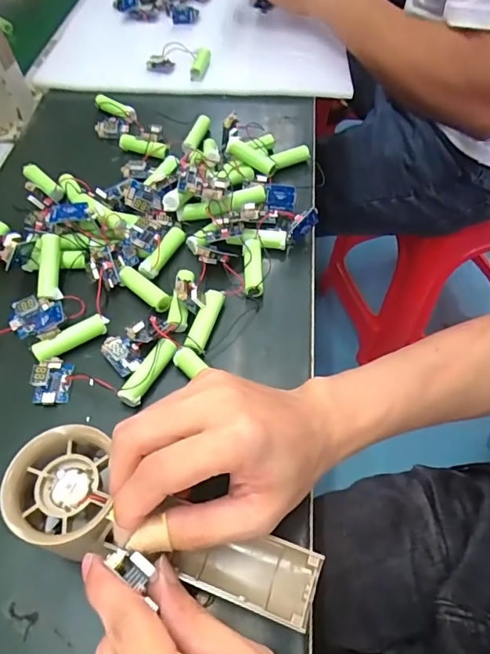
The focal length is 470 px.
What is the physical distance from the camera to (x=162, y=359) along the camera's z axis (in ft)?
1.02

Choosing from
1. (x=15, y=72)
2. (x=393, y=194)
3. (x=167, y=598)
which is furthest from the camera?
(x=393, y=194)

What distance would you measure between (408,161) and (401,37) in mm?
228

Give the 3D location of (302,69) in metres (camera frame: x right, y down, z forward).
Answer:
(0.075, -0.335, 0.603)

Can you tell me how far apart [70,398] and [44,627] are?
129 millimetres

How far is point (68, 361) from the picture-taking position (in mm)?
330

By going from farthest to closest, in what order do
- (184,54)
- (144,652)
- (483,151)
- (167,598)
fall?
1. (483,151)
2. (184,54)
3. (167,598)
4. (144,652)

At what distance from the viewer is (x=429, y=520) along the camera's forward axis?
15.79 inches

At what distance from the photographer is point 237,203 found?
1.288ft

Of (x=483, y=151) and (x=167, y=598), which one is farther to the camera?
(x=483, y=151)

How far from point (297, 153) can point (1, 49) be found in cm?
30.1

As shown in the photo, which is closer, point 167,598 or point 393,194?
point 167,598

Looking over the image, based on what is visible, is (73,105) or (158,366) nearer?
(158,366)

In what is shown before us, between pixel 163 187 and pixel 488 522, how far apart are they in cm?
38.9

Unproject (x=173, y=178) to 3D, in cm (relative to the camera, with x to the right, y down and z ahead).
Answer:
(-6.1, -12.7, 40.0)

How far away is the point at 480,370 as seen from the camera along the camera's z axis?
0.31 metres

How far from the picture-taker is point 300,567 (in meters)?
0.23

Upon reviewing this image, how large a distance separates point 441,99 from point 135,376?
1.427 feet

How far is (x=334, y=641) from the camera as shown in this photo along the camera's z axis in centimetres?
38.8

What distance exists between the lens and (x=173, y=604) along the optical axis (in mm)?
199

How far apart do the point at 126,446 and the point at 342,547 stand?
0.27 m

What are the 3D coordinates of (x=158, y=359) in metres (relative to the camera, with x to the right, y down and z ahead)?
(-0.057, 0.022, 0.311)

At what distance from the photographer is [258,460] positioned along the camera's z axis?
208 mm
